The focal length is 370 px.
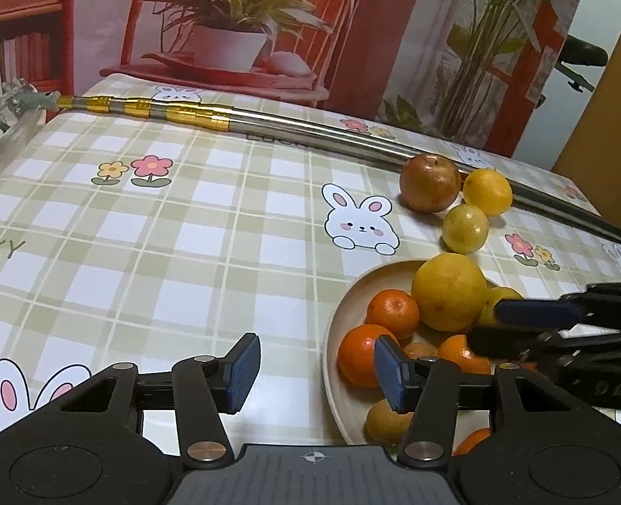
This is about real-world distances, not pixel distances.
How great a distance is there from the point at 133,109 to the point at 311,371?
1.196 ft

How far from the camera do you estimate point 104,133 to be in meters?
0.356

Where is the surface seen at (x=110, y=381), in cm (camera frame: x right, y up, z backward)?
(-5.1, -3.3, -8.0)

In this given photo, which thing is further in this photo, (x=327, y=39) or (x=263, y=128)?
(x=327, y=39)

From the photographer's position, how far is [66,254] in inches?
9.16

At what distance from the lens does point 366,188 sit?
389 millimetres

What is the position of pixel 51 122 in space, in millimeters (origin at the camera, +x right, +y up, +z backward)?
(-324, 162, -358)

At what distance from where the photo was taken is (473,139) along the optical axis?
0.789 metres

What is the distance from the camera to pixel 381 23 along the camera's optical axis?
603 mm

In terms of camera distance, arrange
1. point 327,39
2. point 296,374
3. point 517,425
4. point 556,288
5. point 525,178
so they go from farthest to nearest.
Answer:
point 327,39 → point 525,178 → point 556,288 → point 296,374 → point 517,425

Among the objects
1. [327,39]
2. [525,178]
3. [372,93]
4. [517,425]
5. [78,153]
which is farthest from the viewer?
[372,93]

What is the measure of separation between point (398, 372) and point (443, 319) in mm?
144

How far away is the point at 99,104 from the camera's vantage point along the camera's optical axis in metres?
0.380

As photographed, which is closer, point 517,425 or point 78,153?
point 517,425

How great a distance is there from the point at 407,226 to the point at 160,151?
264mm

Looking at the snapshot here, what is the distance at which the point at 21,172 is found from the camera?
28.0cm

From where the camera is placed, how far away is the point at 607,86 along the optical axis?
0.520m

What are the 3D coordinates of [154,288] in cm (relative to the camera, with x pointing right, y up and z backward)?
(-10.6, -2.4, -23.5)

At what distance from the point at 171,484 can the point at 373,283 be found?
8.56 inches

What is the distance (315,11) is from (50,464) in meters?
0.719

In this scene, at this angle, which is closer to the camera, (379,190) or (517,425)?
(517,425)

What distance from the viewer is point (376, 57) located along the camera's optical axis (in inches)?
25.79

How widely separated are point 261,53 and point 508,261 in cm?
56.3
